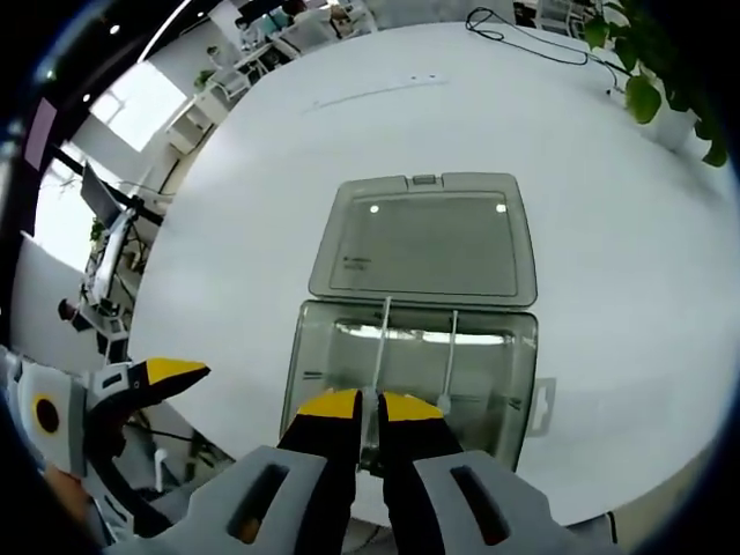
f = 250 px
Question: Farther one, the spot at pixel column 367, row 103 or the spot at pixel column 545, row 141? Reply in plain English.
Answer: Farther: the spot at pixel column 367, row 103

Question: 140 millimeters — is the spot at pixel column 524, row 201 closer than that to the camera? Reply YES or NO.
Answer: NO

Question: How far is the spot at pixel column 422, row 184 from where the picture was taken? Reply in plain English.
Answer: 195 millimeters or so.

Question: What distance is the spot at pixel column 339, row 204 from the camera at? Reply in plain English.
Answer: Depth: 213 millimeters.

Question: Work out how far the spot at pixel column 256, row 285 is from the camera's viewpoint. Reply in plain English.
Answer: Looks like 259 millimeters.

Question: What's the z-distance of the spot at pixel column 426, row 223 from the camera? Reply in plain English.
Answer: Looks like 186 millimeters.

